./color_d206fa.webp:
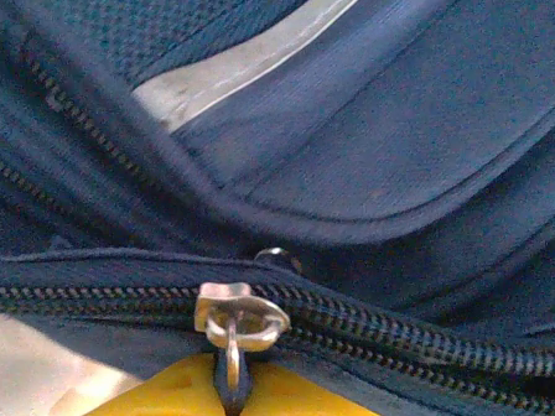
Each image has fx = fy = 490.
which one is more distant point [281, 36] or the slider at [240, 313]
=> point [281, 36]
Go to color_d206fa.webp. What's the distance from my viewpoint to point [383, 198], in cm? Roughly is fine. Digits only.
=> 9
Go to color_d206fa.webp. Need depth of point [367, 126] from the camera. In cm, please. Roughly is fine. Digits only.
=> 10
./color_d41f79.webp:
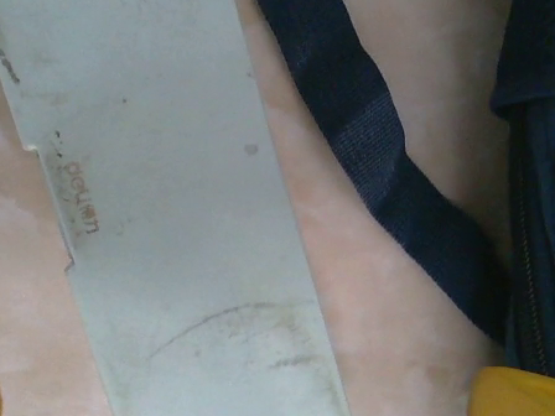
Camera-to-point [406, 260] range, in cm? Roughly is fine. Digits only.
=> 17
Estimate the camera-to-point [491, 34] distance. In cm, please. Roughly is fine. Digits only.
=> 18
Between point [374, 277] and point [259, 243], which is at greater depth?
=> point [374, 277]
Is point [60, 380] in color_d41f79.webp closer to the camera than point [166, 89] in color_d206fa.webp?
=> no
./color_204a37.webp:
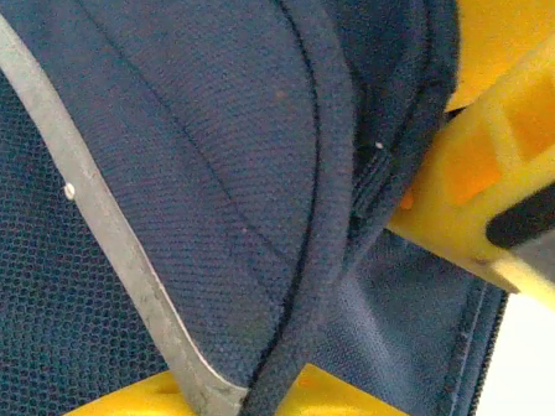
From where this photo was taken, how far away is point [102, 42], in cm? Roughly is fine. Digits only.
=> 10
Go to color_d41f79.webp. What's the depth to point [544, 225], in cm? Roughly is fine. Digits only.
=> 14
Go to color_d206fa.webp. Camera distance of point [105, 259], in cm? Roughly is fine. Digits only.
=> 7
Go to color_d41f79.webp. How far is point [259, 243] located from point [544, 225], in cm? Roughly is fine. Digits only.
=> 8
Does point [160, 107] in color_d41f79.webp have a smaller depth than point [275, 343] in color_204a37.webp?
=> no
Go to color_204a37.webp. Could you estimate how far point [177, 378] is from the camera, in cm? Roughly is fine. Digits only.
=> 7
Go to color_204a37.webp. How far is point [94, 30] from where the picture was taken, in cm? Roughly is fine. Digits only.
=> 10
